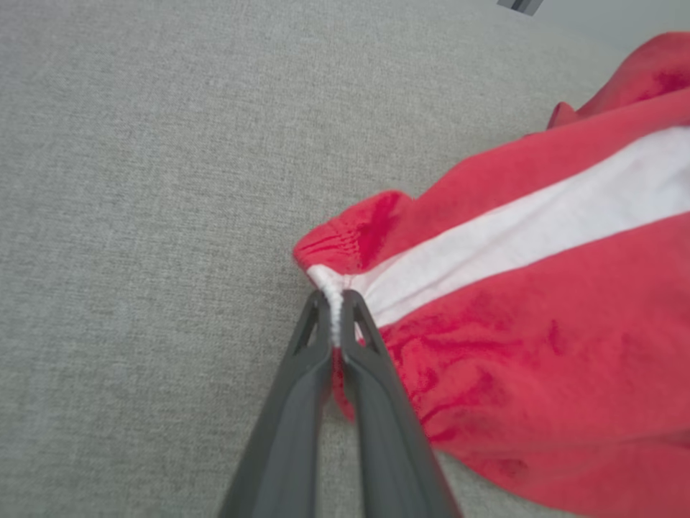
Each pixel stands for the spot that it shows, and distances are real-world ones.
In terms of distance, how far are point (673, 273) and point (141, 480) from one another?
207 mm

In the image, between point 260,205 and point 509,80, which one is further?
point 509,80

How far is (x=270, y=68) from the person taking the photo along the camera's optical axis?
0.189 metres

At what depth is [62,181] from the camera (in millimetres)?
134

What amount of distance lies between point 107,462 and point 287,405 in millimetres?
76

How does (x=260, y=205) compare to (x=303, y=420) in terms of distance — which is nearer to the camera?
(x=303, y=420)

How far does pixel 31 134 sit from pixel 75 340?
0.305 feet

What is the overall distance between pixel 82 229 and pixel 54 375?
5.3 centimetres

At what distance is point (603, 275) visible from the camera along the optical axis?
5.34 inches

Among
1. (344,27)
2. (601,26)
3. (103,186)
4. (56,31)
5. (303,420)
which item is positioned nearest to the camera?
(303,420)

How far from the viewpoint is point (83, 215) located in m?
0.130

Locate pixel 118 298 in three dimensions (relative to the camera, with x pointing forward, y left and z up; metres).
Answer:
(0.121, 0.079, -0.014)

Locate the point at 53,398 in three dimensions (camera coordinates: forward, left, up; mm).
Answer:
(104, 90, -43)

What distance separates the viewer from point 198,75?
0.574 feet

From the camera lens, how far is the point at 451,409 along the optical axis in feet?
0.372

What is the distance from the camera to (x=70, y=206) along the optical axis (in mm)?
131

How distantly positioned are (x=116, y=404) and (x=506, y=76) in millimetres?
291

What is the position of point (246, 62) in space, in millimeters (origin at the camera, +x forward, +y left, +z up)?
(187, 52, 104)

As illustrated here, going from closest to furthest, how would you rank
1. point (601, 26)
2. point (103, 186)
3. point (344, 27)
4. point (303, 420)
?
point (303, 420)
point (103, 186)
point (344, 27)
point (601, 26)

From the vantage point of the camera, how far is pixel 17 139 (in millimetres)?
139

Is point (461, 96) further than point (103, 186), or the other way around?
point (461, 96)

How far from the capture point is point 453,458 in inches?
4.73

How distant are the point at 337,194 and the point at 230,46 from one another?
0.108 m
